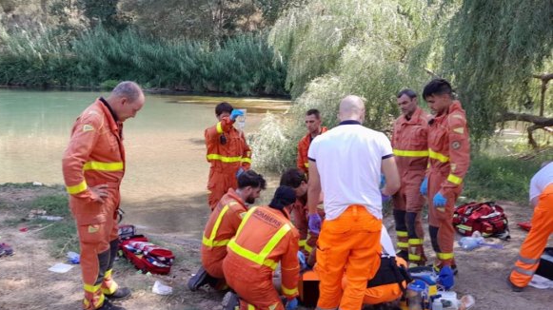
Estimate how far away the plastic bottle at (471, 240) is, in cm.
613.1
